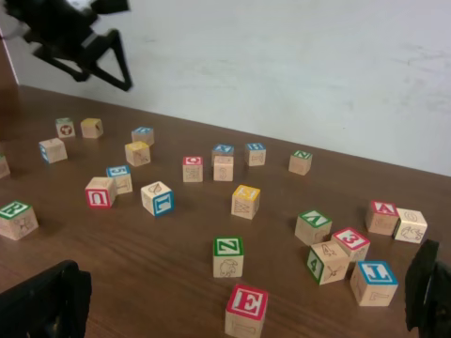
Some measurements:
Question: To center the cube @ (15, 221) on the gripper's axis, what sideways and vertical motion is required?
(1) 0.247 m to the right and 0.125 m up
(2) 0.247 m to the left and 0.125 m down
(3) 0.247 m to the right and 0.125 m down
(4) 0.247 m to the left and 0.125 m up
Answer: (2)

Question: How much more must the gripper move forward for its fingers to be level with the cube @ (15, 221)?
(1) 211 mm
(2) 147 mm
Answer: (1)

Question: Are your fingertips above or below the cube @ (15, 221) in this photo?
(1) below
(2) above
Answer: (1)

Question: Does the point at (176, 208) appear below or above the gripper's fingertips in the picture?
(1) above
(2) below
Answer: (1)

